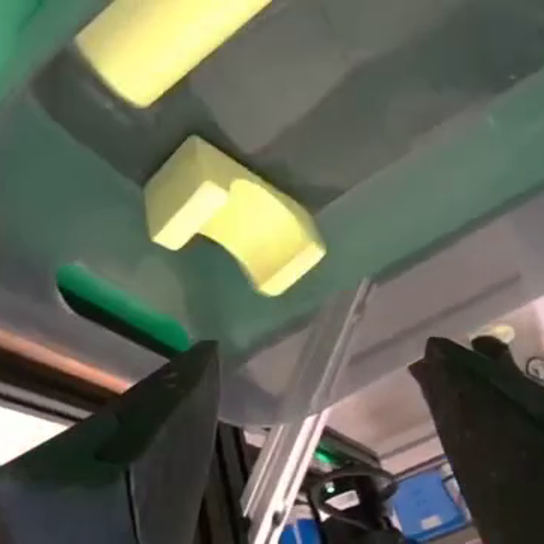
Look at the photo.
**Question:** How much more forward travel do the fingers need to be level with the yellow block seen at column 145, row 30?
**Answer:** Approximately 0.027 m.

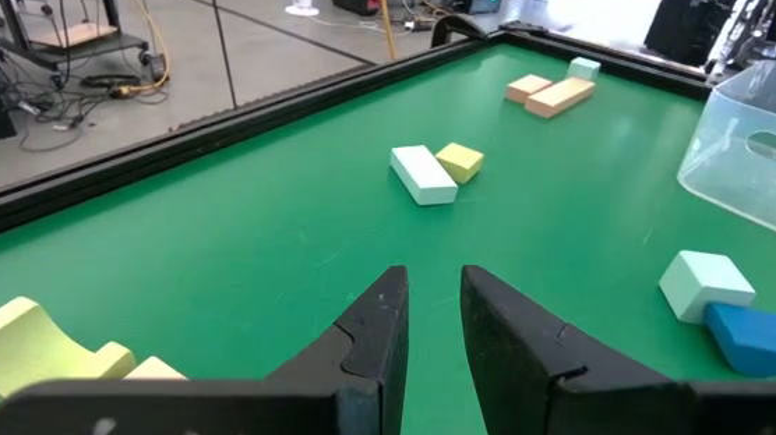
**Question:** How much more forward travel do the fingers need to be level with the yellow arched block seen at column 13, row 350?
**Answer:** Approximately 0.053 m.

